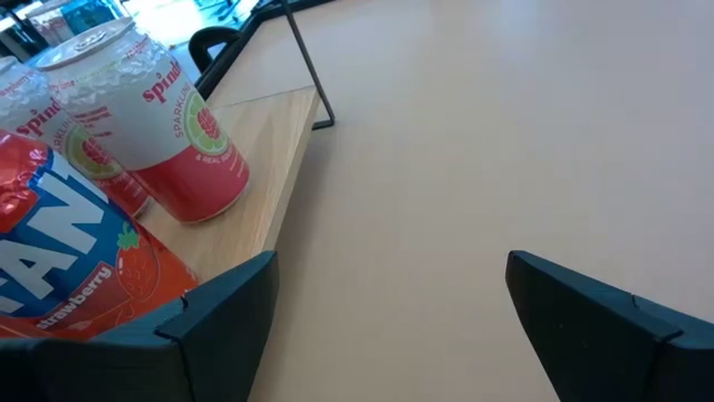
To pick up the Spindrift can at (119, 83), how wide is it across in mm?
Answer:
62 mm
Tell me which of the red strawberry soda can at (90, 273) and the Spindrift can at (119, 83) is more distant from the lens.
Answer:
the Spindrift can
